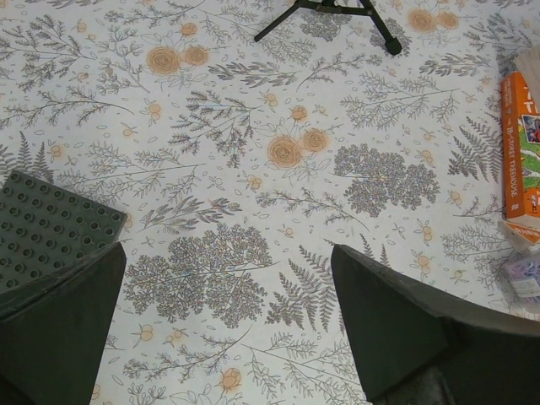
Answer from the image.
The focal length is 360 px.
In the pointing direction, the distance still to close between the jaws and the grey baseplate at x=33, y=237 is 12 centimeters.
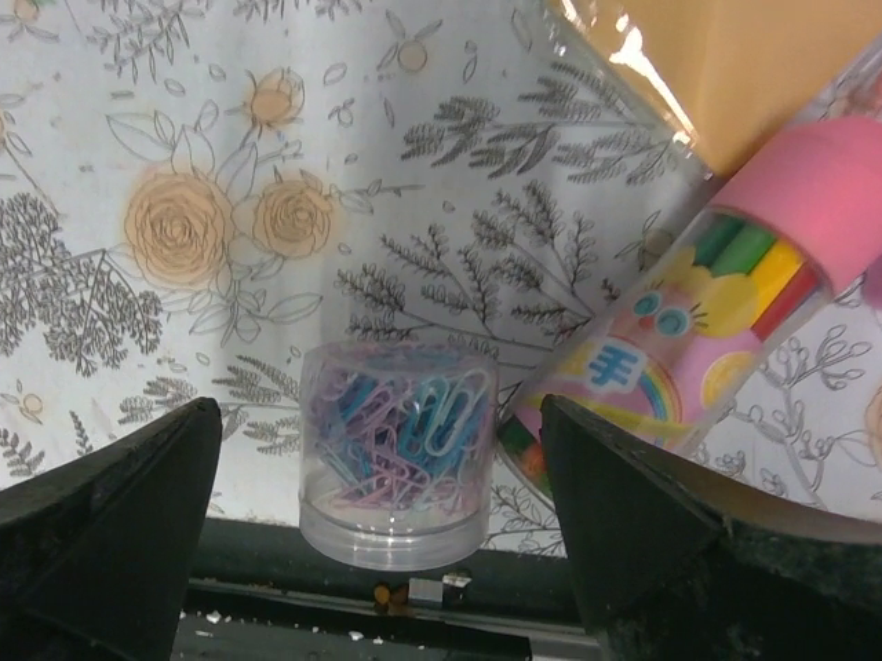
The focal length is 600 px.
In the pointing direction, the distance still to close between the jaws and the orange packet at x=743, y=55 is 10 centimeters.
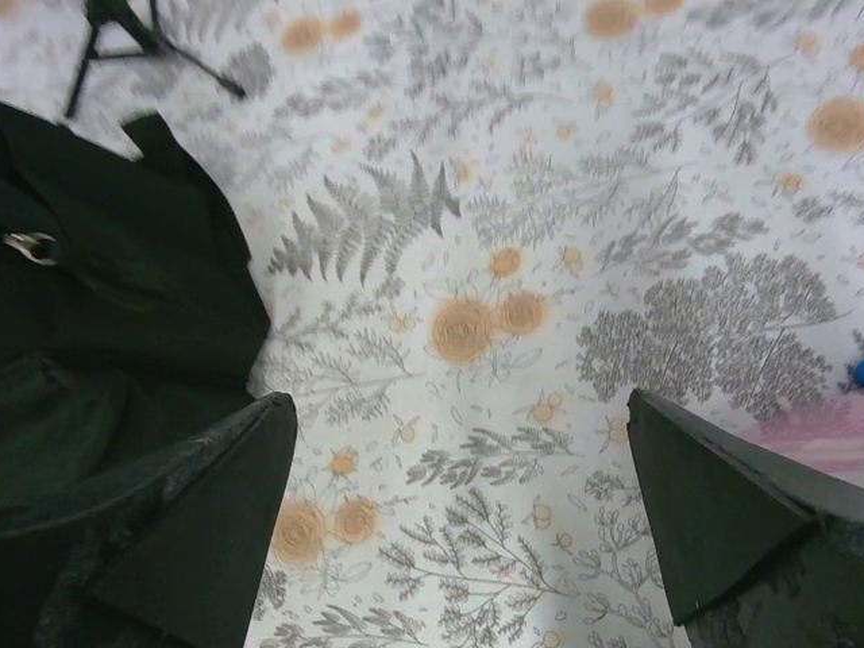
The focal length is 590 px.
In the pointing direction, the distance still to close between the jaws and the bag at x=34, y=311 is 11 centimeters.
